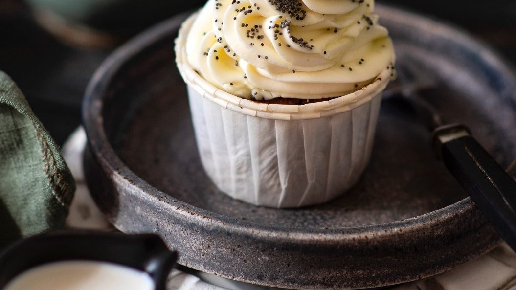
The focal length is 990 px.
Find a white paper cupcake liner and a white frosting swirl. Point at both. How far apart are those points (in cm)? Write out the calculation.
White paper cupcake liner: at (281, 141), depth: about 30.0 cm
White frosting swirl: at (288, 24), depth: about 29.4 cm
Gap across the image: about 3.5 cm
Depth gap = 30.0 - 29.4 = 0.6 cm
Straight-line distance = sqrt(gap across the image^2 + depth gap^2) = sqrt(3.5^2 + 0.6^2) = 3.6 cm
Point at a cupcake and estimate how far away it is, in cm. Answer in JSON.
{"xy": [285, 73], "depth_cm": 29.6}
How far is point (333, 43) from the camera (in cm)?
29.9
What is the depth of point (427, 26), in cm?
38.1
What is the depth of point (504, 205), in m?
0.274
